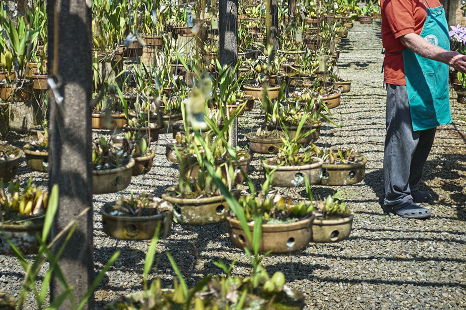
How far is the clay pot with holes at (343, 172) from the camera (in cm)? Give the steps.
Edge pixels: (321, 177), (365, 168)
Real size ≈ 22.7 cm
Size in the image = √((365 - 321)² + (177 - 168)²) = 45 px
Focal length ≈ 640 px
Depth = focal length · real size / size in the image = 640 · 22.7 / 45 = 322.8 cm
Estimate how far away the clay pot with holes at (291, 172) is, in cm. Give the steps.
Edge pixels: (261, 164), (322, 164)
Real size ≈ 27.1 cm
Size in the image = 322 - 261 = 61 px
Depth = focal length · real size / size in the image = 640 · 27.1 / 61 = 284.3 cm
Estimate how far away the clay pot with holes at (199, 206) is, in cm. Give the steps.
Edge pixels: (161, 196), (229, 209)
Real size ≈ 25.2 cm
Size in the image = √((229 - 161)² + (209 - 196)²) = 69 px
Depth = focal length · real size / size in the image = 640 · 25.2 / 69 = 233.7 cm
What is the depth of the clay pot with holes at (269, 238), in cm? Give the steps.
Edge pixels: (229, 236), (312, 233)
Real size ≈ 27.8 cm
Size in the image = √((312 - 229)² + (236 - 233)²) = 83 px
Depth = focal length · real size / size in the image = 640 · 27.8 / 83 = 214.4 cm
